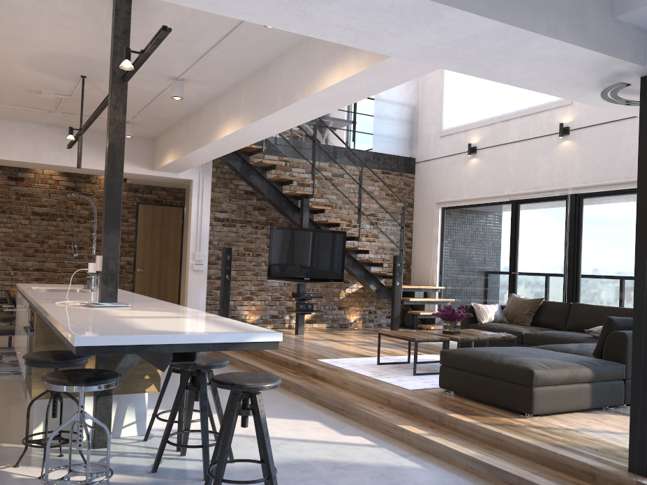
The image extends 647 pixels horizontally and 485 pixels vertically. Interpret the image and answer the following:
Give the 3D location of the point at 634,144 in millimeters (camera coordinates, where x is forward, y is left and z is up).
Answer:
(7174, -3605, 1139)

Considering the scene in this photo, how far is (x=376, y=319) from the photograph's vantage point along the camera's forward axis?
10.4 meters

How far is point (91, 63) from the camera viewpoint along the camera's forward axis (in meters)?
5.41

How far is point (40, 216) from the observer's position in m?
9.56

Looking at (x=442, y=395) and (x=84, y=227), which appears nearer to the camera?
(x=442, y=395)

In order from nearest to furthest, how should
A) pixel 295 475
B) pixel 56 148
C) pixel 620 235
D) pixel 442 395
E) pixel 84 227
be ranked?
pixel 295 475
pixel 442 395
pixel 620 235
pixel 56 148
pixel 84 227

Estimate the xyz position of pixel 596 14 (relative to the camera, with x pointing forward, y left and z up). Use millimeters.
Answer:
(2912, -1278, 1068)

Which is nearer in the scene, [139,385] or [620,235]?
[139,385]

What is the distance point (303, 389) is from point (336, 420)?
0.84 metres

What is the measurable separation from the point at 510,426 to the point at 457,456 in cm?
48

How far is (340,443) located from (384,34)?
8.78ft

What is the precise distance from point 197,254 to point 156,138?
1707 mm

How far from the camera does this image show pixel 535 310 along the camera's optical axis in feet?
24.8

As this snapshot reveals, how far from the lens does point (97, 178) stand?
9959 mm

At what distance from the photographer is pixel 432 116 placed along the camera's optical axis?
34.5ft

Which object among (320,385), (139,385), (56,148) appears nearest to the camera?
(139,385)

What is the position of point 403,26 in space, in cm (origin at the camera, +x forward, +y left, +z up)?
(271, -35, 94)

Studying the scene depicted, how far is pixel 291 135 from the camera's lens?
8611 mm

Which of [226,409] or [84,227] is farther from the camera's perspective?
[84,227]

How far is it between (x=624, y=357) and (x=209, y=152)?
465cm

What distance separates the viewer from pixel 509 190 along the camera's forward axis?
8.86m

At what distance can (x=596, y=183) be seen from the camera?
24.8 feet

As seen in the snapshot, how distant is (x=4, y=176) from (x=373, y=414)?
24.2 ft
